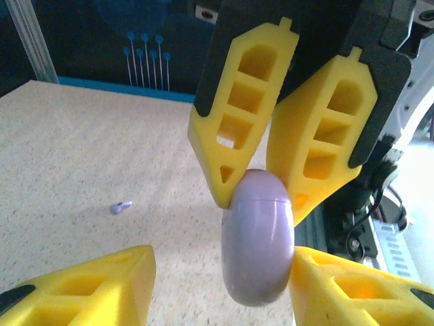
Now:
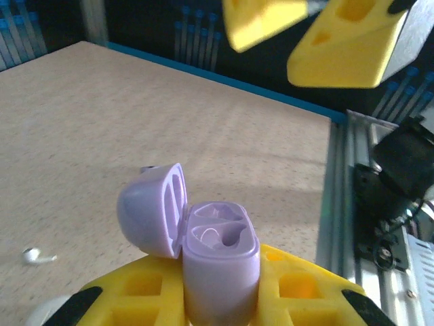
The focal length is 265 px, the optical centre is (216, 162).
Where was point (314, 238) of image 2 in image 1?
hidden
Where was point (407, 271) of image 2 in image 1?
[377, 257]
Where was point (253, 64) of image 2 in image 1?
hidden
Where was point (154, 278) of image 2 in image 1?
on the gripper
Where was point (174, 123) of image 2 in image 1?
[138, 152]
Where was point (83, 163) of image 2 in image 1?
[49, 213]
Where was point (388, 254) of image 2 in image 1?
[358, 244]
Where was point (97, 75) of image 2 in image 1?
[52, 114]
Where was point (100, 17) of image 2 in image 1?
[45, 54]
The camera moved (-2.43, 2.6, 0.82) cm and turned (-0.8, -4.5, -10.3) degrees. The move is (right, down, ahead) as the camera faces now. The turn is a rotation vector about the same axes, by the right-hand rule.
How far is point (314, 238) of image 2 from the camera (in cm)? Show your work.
Match in image 1: hidden, so can't triangulate
Depth by eye ≈ 36.8 cm
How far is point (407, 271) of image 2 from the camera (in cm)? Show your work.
Match in image 1: (377, 257)
Lens distortion: small
With the camera's turn undone = (377, 257) rotated by (0.8, 4.5, 10.3) degrees = (385, 288)
Disparity in x = 385 − 407 = -22 px
Pixels from centre = 385 − 216 = 169 px
Depth = (focal length × move right − pixels from centre × move ahead) / disparity = (265 × (-2.43) − 169 × 0.82) / (-22) = (-643.95 − 138.58) / (-22) = -782.53 / (-22) = 35.6 cm
